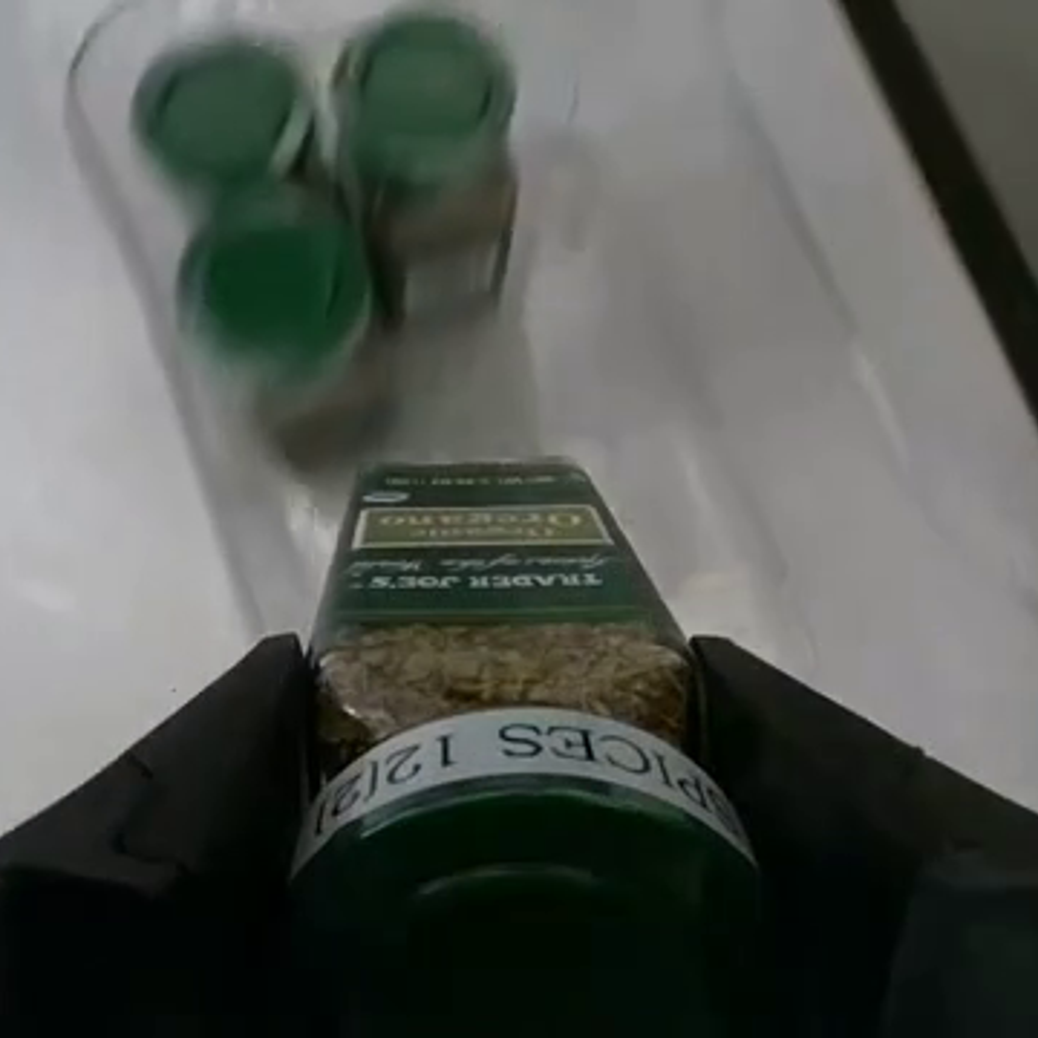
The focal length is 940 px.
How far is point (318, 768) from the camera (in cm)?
8.5
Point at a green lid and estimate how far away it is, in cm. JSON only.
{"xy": [223, 99], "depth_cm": 22.1}
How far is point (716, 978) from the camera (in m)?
0.072
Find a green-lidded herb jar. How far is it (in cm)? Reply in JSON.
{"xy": [422, 76], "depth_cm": 22.0}
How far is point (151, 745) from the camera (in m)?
0.077
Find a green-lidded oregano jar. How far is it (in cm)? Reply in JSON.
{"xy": [526, 883], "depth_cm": 6.7}
